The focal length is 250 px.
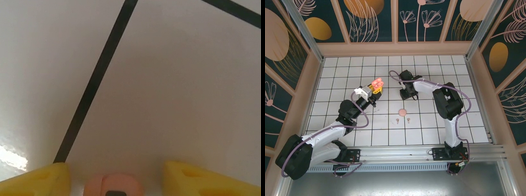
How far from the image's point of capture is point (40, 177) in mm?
78

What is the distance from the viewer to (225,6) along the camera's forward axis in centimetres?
8.4

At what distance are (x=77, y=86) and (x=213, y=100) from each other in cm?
4.8

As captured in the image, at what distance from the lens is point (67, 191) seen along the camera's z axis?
9.0 centimetres

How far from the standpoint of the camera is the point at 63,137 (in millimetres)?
92

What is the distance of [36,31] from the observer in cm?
8.2

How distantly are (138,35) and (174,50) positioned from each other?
0.52 inches

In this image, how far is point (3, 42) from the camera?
0.082 metres

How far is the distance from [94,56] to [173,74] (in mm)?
28

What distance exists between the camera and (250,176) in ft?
0.328

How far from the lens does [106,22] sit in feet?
0.272

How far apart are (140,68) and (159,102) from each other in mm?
14

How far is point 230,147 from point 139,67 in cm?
4.5

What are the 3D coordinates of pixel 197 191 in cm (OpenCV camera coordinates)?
(1.8, 2.5, 7.1)

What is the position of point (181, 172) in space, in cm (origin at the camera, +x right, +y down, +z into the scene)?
(1.6, 2.3, 8.2)

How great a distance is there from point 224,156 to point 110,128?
0.043 metres

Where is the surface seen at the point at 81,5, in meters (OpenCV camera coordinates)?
(-0.016, -0.031, 0.081)

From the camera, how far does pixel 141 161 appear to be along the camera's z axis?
96 millimetres
